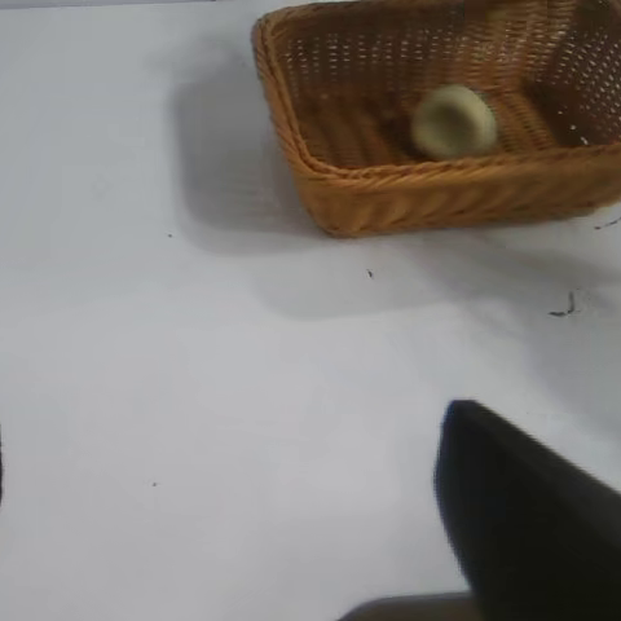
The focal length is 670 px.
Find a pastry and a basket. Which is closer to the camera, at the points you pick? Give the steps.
Pastry: pixel (452, 119), depth ≈ 45.1 cm
Basket: pixel (423, 194), depth ≈ 38.8 cm
Depths: 38.8 < 45.1
Answer: basket
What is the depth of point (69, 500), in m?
0.34
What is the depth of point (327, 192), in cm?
38.0
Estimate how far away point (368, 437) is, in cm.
35.4
